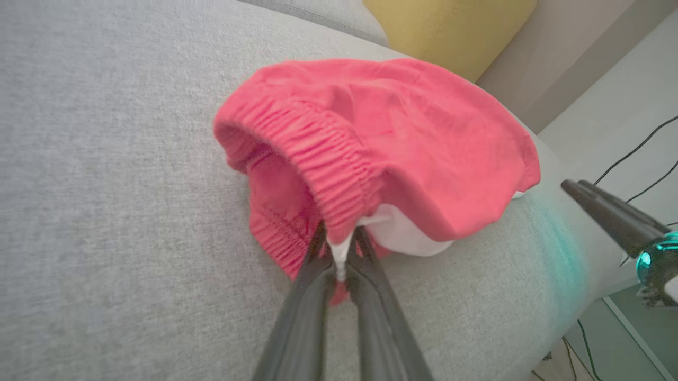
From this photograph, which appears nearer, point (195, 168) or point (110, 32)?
point (195, 168)

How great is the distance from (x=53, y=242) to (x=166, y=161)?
0.177 ft

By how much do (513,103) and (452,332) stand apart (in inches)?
34.44

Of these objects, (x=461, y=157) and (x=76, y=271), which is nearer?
(x=76, y=271)

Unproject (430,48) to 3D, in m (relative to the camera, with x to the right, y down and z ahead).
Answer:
(0.244, -0.407, 0.677)

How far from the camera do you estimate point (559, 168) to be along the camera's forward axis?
43.4 centimetres

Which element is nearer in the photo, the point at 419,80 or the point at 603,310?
the point at 419,80

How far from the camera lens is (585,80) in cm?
74.8

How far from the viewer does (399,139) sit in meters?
0.134

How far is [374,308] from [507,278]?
0.622ft

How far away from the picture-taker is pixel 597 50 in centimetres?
64.4

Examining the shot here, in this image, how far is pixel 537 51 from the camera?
71.7 centimetres

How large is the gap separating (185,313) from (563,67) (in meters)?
0.974

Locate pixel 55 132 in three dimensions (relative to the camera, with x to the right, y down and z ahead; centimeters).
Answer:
(-12.8, -3.1, 11.0)

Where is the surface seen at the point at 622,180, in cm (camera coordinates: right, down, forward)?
(85.8, -6.5, 73.9)

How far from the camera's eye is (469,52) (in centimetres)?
71.2

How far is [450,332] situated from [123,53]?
0.868 feet

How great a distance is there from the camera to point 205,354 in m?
0.095

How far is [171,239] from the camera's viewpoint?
4.27 inches

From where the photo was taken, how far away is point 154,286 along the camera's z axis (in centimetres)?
9.8

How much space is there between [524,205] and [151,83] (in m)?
0.346

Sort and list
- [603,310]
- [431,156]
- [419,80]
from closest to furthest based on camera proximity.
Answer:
[431,156] < [419,80] < [603,310]

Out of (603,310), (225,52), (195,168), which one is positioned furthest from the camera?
(603,310)
